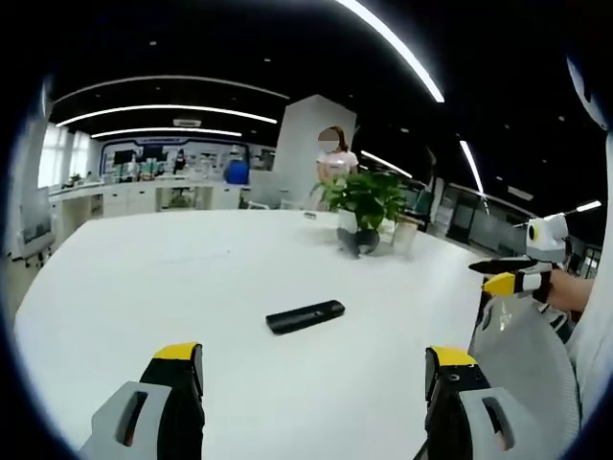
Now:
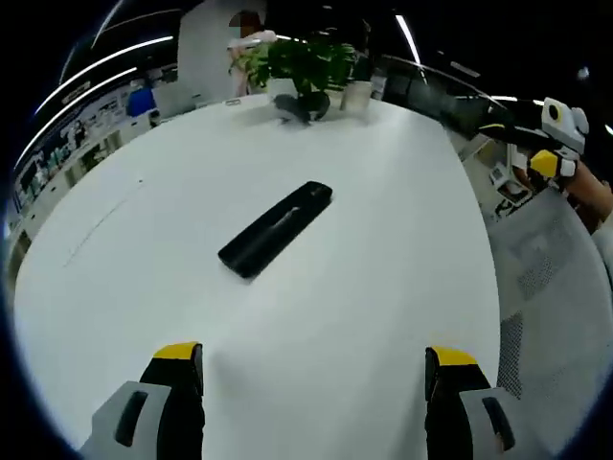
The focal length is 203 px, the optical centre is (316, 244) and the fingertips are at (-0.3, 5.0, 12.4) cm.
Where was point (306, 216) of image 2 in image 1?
[324, 318]
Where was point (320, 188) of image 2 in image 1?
[339, 306]
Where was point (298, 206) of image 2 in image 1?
[320, 312]
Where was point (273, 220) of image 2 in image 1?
[303, 312]
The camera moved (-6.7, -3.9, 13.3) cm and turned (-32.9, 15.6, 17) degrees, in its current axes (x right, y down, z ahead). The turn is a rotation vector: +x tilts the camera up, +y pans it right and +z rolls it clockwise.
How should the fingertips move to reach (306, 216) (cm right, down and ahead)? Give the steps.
Same point in image 1: (324, 318)
Lens distortion: too large to triangulate
Estimated depth ≈ 22.8 cm
Right of the camera ≈ -1.1 cm
Down from the camera ≈ -3.3 cm
From the fingertips = (right, down, depth) - fingertips = (-1.1, -3.3, 22.8) - (-0.3, 5.0, 12.4) = (-0.8, -8.3, 10.4) cm
Is that point where the fingertips would close? no
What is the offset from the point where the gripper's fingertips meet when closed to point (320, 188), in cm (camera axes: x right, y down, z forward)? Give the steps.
Same point in image 1: (339, 306)
Lens distortion: too large to triangulate
Estimated depth ≈ 25.2 cm
Right of the camera ≈ 0.5 cm
Down from the camera ≈ -7.2 cm
From the fingertips = (right, down, depth) - fingertips = (0.5, -7.2, 25.2) - (-0.3, 5.0, 12.4) = (0.8, -12.2, 12.8) cm
Is that point where the fingertips would close? no
